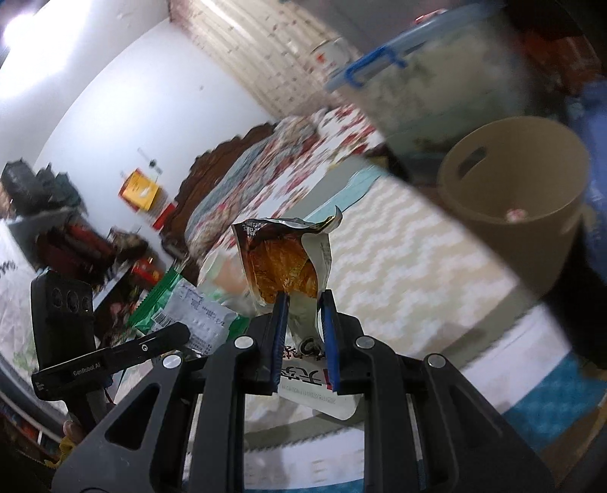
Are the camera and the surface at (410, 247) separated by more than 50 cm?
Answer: no
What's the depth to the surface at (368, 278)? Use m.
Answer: Its depth is about 0.221 m.
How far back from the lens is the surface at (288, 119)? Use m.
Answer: 2.076 m.
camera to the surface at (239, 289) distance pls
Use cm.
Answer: It's roughly 37.1 cm from the lens.
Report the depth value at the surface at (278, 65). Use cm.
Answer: 144.2 cm or so.
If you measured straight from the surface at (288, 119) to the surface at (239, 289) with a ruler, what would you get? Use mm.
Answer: Just about 2147 mm.
